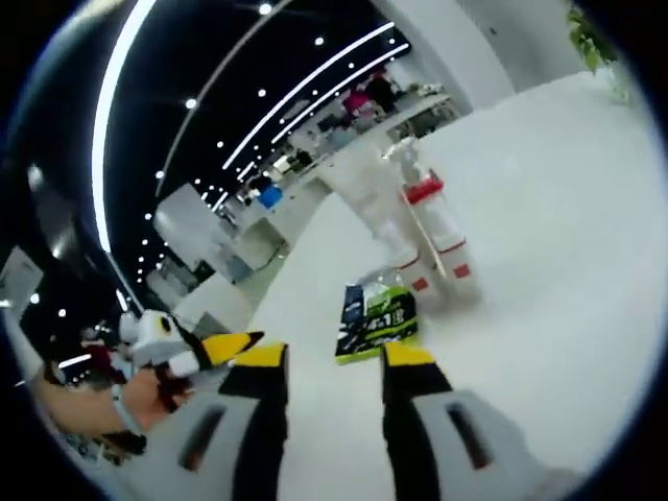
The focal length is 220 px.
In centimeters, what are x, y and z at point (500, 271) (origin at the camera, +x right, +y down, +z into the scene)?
(18.4, 2.6, 19.3)

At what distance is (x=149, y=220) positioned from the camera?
3.580m

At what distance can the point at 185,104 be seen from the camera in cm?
194.7

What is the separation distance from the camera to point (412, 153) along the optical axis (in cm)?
17.2

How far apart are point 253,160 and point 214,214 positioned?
1.786 meters

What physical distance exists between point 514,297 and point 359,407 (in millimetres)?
195

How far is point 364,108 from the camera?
3887mm

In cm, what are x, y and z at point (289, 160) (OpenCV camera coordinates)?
(-121.0, -231.5, 533.0)

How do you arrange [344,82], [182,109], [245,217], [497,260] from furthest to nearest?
1. [344,82]
2. [245,217]
3. [182,109]
4. [497,260]

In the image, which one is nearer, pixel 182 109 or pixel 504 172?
pixel 504 172

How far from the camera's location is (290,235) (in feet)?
9.734

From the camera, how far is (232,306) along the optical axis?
5.993 ft

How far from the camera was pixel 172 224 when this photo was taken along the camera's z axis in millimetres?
3462

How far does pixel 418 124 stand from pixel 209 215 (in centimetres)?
427.5

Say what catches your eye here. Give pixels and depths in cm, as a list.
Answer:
- sachet (377, 316): 27.3 cm

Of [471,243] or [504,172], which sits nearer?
[471,243]

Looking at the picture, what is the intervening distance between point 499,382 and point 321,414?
193mm

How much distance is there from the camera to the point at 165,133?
7.078ft
